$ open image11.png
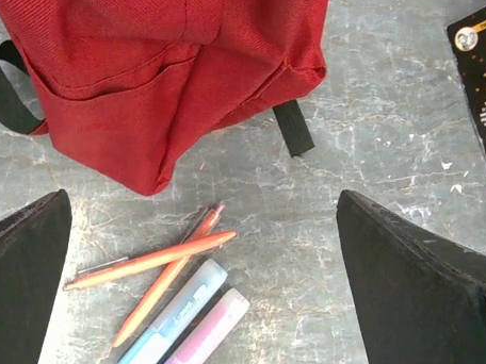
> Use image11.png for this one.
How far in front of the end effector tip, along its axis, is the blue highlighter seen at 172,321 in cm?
Around 4.6 centimeters
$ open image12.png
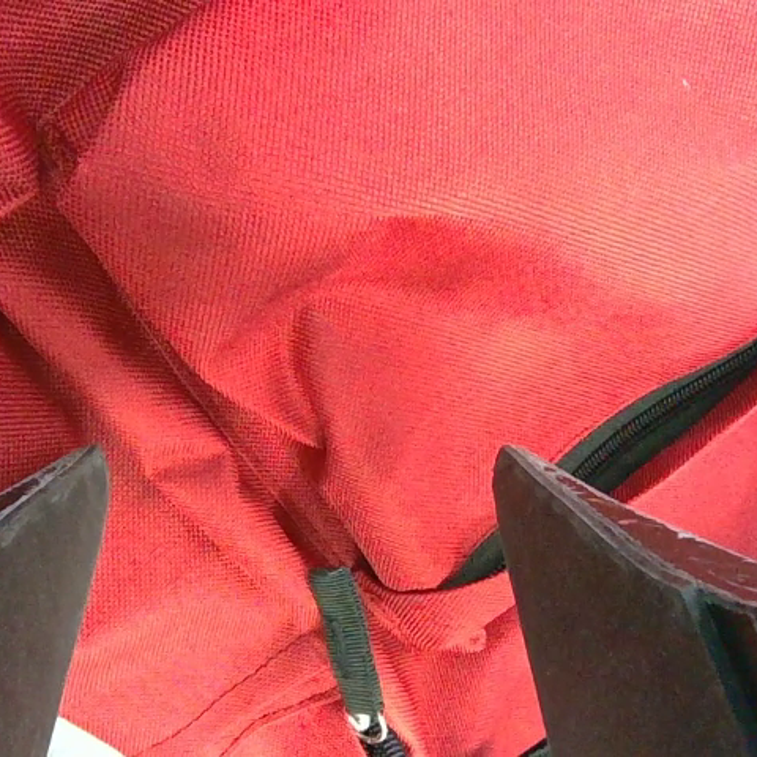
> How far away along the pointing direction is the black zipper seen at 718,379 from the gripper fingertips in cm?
Around 4.7 centimeters
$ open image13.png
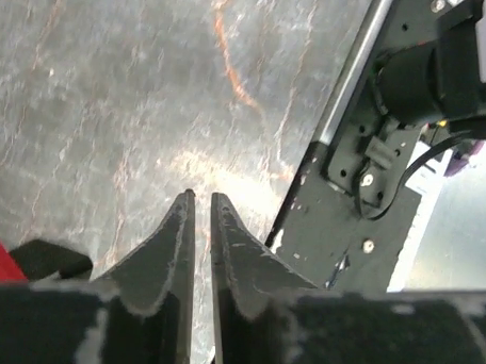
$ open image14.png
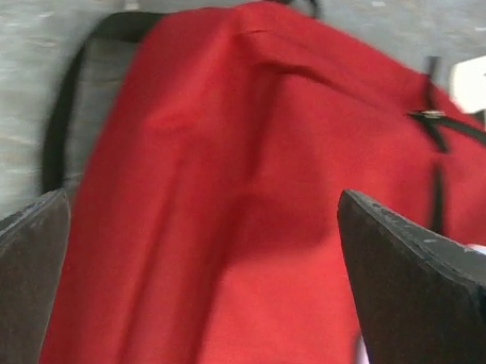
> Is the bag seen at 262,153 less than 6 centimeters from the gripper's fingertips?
No
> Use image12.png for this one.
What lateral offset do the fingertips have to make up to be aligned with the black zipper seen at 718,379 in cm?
Right: 12.4 centimeters
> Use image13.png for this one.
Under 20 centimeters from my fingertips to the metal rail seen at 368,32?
No
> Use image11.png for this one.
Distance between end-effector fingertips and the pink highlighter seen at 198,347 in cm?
Around 27.0 centimeters
